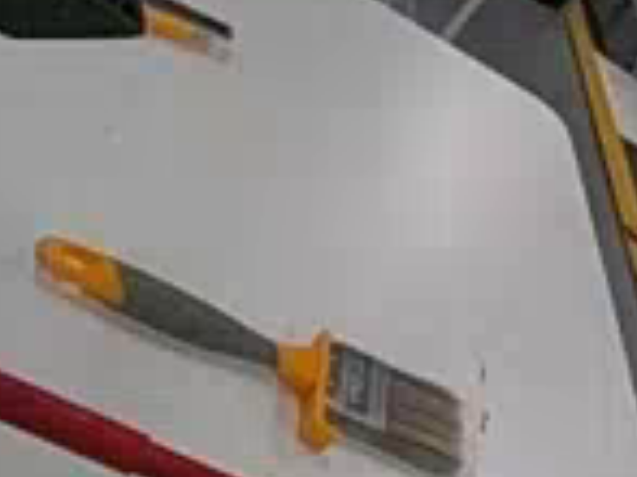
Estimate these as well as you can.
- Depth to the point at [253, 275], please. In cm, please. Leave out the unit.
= 51.5
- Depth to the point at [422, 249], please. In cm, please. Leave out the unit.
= 61.6
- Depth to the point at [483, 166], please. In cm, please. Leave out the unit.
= 73.4
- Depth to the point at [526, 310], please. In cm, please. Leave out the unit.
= 63.1
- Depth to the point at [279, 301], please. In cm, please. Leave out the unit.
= 51.1
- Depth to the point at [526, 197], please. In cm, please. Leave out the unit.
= 73.8
